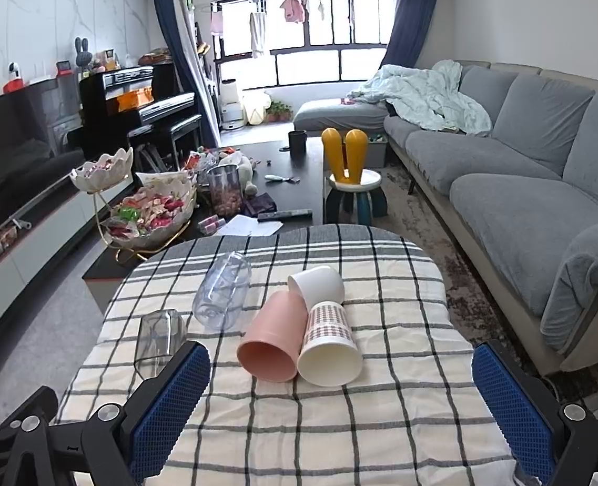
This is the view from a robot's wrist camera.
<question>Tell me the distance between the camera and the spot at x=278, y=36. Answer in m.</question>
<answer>4.04 m</answer>
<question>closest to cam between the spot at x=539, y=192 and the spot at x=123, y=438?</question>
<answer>the spot at x=123, y=438</answer>
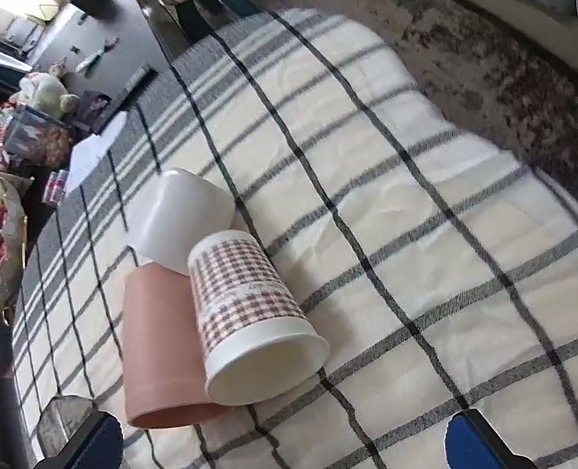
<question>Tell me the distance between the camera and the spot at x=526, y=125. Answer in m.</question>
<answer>0.68 m</answer>
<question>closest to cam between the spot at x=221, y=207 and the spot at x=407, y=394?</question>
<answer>the spot at x=407, y=394</answer>
